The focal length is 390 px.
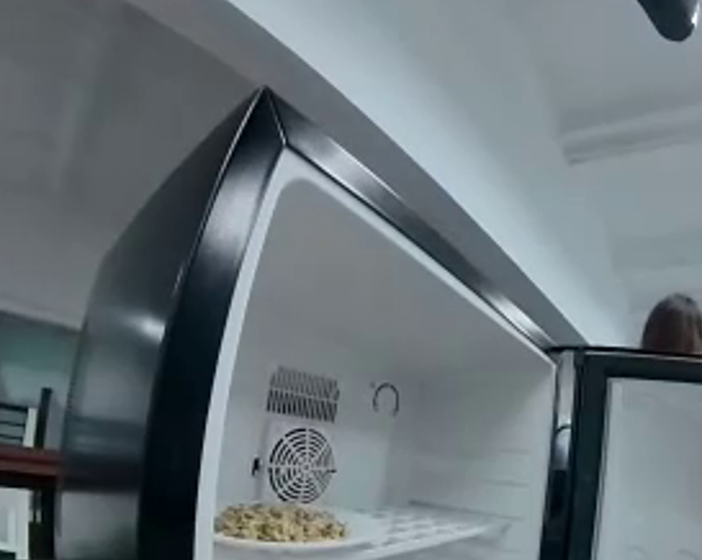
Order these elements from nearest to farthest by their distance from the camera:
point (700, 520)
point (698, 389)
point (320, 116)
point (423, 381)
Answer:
1. point (700, 520)
2. point (698, 389)
3. point (423, 381)
4. point (320, 116)

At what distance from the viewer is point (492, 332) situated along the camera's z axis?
34.0cm

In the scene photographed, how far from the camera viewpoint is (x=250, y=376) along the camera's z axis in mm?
392

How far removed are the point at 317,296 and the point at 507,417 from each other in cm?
26.8

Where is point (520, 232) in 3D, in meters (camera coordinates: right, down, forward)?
(0.922, -0.311, 2.140)

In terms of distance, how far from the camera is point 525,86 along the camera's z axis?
8.011 feet

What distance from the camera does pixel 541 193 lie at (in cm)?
246.0

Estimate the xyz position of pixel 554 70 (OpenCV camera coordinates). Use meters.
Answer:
(1.195, -1.497, 2.412)

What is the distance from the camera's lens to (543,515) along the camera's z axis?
33.6 cm

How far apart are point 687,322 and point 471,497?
3.309ft

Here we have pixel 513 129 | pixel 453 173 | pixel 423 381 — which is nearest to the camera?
pixel 423 381

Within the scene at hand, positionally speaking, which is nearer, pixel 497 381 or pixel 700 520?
pixel 700 520

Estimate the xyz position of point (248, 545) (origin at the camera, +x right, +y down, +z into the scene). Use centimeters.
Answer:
(-7.0, 14.1, 19.8)

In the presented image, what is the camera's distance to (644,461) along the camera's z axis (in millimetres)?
296

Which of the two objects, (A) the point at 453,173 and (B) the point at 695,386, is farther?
(A) the point at 453,173

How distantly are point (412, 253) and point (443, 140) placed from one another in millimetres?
1654

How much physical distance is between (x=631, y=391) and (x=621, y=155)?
2.910m

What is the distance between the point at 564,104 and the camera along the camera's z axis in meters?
2.576

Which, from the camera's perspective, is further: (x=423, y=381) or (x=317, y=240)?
(x=423, y=381)

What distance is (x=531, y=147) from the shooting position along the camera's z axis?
2.407 meters

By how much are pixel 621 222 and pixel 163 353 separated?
397.4 cm

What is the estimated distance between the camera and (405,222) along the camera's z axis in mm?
246

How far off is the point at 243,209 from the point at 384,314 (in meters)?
0.188
